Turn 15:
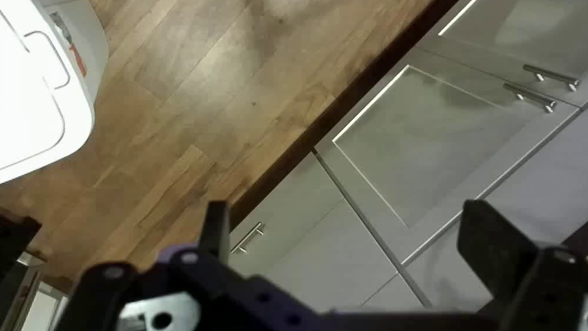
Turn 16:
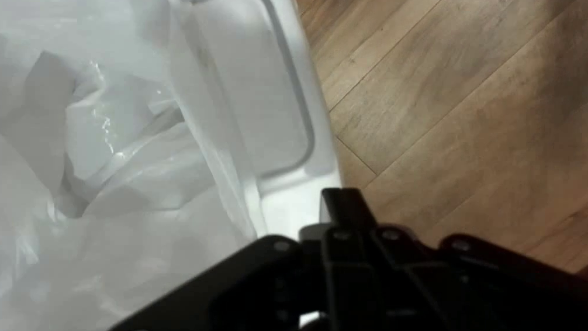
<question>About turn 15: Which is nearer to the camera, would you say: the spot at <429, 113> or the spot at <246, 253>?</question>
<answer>That would be the spot at <429, 113>.</answer>
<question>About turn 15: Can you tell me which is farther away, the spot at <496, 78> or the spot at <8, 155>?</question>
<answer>The spot at <496, 78>.</answer>
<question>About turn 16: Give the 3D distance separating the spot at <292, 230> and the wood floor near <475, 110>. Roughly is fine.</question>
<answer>My estimate is 65 centimeters.</answer>
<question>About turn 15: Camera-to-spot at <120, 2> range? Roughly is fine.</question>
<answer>115 centimeters from the camera.</answer>
